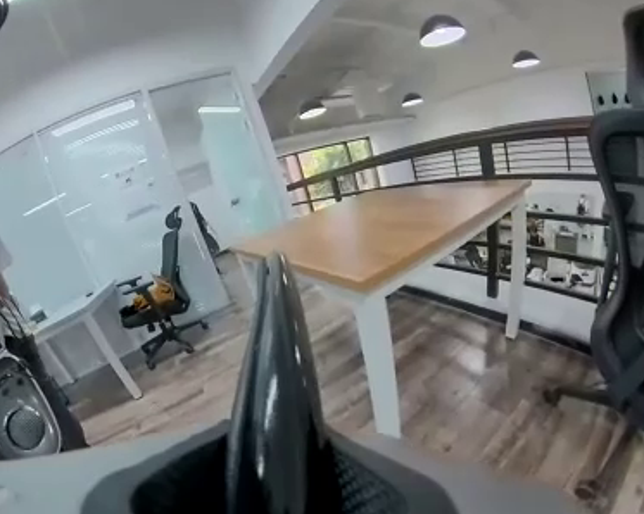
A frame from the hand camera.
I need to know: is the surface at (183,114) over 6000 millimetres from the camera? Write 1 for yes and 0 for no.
0
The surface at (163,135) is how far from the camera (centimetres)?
The depth is 220.9 centimetres.
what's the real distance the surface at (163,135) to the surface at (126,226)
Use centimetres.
Close to 98.6 centimetres.
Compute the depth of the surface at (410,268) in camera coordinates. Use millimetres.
Roughly 559 millimetres from the viewpoint.
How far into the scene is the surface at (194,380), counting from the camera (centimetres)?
About 150.3 centimetres.
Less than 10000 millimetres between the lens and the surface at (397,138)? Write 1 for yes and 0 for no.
1
